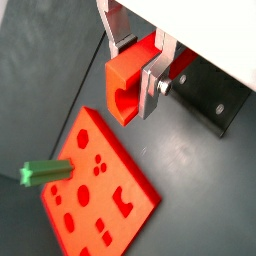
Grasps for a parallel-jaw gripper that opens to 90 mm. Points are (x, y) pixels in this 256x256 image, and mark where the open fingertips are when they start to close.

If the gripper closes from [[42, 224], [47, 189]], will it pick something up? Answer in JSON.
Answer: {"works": false, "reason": "finger_hits_object"}

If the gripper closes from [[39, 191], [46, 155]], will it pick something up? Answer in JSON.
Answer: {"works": true}

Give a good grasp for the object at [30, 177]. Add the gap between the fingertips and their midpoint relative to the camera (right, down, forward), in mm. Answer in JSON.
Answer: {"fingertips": [[40, 154], [40, 191]], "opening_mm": 56, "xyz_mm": [-172, 66, 318]}

